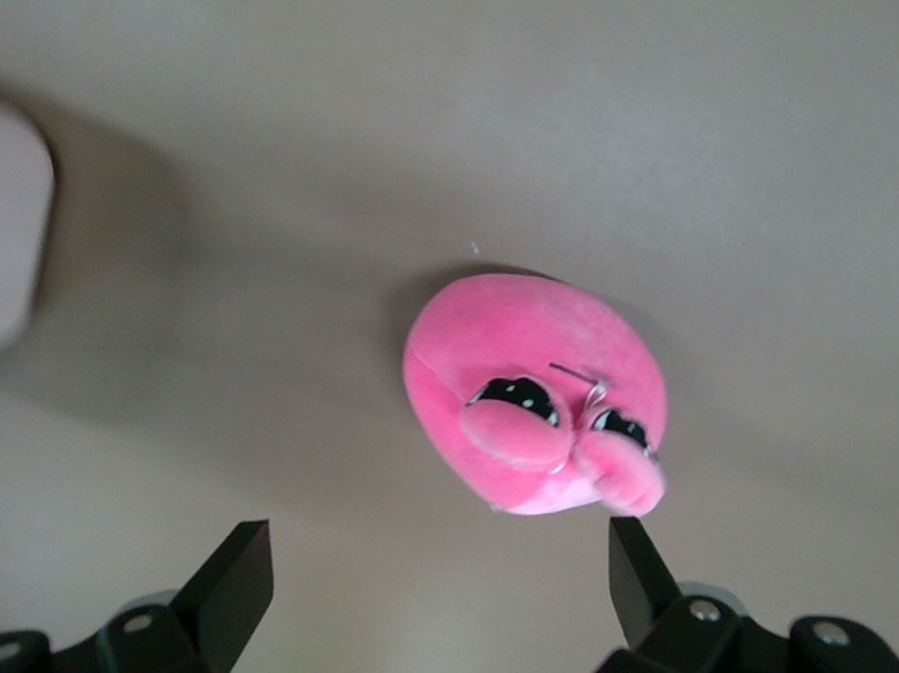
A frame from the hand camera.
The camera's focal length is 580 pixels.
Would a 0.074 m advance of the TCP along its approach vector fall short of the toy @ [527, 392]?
yes

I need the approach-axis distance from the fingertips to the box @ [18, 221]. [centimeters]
The box @ [18, 221] is 26.3 cm ahead.

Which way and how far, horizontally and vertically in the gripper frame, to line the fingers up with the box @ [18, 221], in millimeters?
Move 319 mm left and 101 mm up.

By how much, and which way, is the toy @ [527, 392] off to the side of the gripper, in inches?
1.5 in right, more or less.

